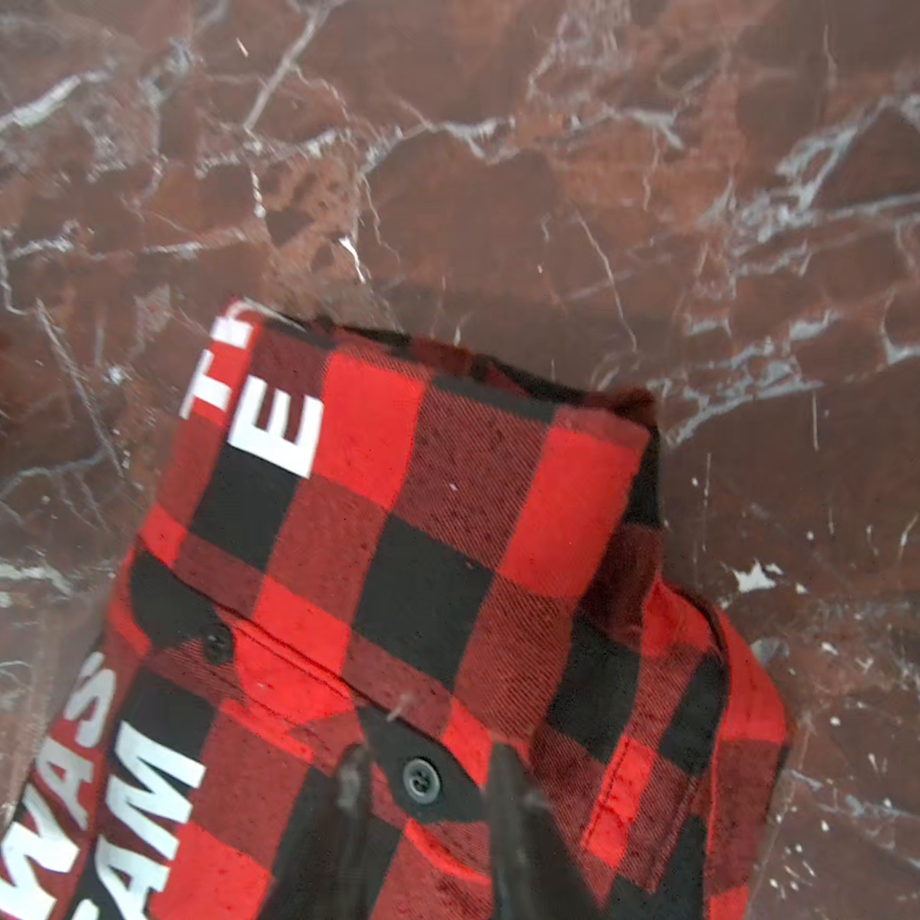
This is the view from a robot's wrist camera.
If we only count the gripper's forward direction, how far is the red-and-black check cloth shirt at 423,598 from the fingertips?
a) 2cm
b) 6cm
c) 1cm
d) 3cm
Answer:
b
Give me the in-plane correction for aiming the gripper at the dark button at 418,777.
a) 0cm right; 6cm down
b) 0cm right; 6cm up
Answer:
a
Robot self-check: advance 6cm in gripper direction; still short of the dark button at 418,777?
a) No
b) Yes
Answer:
a
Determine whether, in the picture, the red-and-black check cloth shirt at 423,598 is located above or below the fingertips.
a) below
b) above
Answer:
b
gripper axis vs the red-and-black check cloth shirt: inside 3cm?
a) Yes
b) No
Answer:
a
